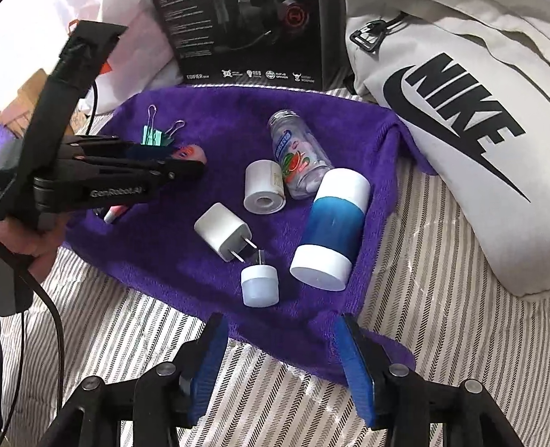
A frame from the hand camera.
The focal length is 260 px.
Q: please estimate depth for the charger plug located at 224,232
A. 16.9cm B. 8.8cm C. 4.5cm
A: A
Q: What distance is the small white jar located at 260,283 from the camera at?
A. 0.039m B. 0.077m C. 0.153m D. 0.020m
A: C
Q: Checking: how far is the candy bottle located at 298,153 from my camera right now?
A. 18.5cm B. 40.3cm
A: A
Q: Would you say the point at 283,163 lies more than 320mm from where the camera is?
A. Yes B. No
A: B
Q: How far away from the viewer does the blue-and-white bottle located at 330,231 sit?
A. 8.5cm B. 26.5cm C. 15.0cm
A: C
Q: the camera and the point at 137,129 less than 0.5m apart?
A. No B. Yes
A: B
